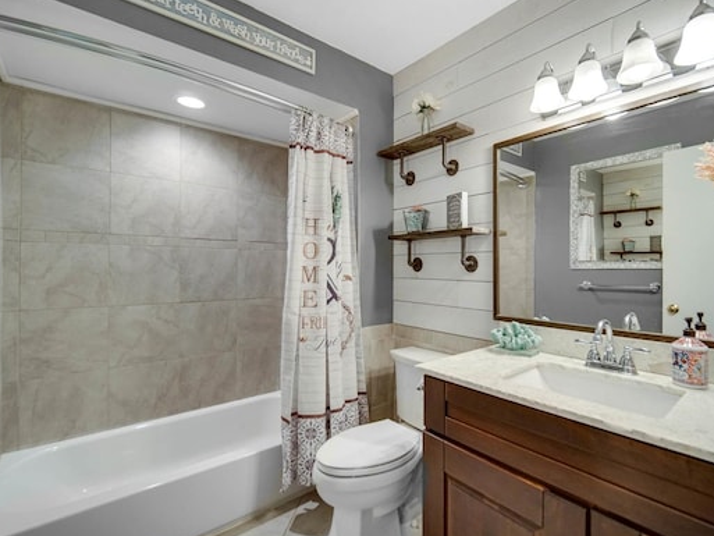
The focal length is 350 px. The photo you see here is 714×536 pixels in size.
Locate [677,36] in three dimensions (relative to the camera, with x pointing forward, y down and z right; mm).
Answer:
(1105, -794, 1104)

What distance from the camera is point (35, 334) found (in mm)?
1971

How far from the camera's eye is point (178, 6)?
156 cm

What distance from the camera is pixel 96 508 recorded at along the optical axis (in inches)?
58.0

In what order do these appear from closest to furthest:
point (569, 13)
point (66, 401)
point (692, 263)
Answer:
point (692, 263), point (569, 13), point (66, 401)

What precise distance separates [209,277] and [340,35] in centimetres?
168

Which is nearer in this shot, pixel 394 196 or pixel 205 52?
pixel 205 52

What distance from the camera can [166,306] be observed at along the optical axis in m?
2.32

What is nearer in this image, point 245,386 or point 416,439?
point 416,439

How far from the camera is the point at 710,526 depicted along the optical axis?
0.64 m

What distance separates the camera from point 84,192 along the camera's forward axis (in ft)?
6.82

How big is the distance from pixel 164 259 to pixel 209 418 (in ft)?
3.48

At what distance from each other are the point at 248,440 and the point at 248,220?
1.53m

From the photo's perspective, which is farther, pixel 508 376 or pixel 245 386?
pixel 245 386

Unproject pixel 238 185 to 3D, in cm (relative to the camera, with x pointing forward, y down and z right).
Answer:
(255, -57, -81)

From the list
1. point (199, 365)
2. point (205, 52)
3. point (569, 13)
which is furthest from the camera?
point (199, 365)

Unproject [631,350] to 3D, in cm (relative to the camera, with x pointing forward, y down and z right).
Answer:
(116, 29, 98)

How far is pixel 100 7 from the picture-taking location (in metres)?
1.43

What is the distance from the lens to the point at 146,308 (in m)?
2.26

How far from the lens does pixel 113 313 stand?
7.08ft

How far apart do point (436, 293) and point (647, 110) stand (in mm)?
1221

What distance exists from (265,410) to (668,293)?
2.42 metres

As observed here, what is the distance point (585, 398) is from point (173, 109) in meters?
2.58
